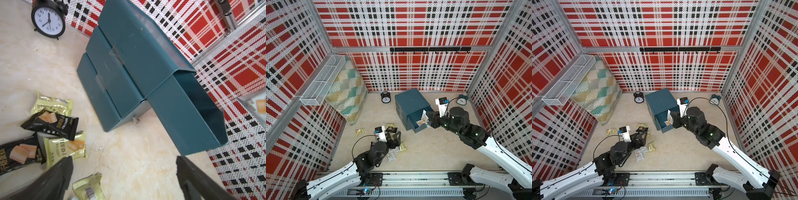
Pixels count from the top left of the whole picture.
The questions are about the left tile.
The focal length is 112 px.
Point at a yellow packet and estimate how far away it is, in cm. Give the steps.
Pixel: (88, 185)
Edges: (73, 190), (100, 186)
Apparent span = √((100 − 73)² + (190 − 186)²) = 27 px
True span ≈ 4.9 cm
Depth = focal length × true span / apparent span = 112 × 4.9 / 27 = 20.3 cm
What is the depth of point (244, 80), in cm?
59.4
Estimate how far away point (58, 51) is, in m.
0.358
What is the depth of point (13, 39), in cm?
28.7
